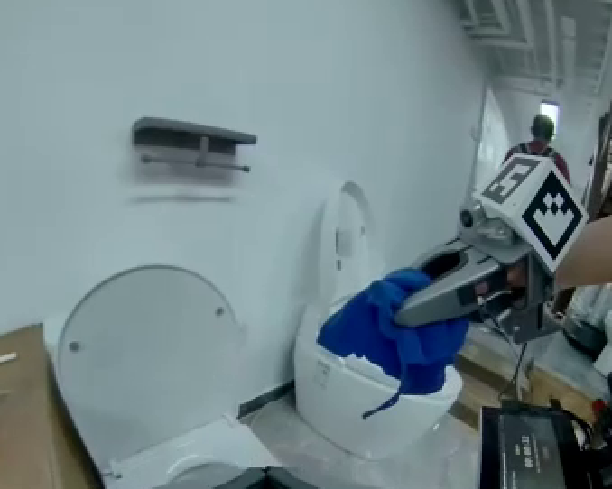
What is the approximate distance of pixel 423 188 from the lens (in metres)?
1.863

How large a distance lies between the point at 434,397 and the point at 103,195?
1144 millimetres

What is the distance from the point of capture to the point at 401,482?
0.815 meters

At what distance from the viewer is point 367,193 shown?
1.369 meters

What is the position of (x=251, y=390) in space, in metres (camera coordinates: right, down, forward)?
(-0.229, 0.629, 1.049)

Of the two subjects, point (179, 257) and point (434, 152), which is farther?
point (434, 152)

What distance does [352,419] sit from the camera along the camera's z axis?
0.906 metres

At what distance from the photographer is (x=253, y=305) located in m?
0.965

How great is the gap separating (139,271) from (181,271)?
76 millimetres

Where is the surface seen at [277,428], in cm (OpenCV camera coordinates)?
(-11.2, 80.7, 101.6)

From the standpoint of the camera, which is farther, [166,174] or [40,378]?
[166,174]

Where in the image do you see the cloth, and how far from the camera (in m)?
(385,334), 0.245 m

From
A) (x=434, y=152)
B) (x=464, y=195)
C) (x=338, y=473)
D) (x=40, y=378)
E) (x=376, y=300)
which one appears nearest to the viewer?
(x=376, y=300)

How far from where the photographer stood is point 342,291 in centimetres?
112.8

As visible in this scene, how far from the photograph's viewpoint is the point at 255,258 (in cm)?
93.6

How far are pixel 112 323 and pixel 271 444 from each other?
914 mm

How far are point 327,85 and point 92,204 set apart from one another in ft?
2.924

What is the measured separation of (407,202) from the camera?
1.719m
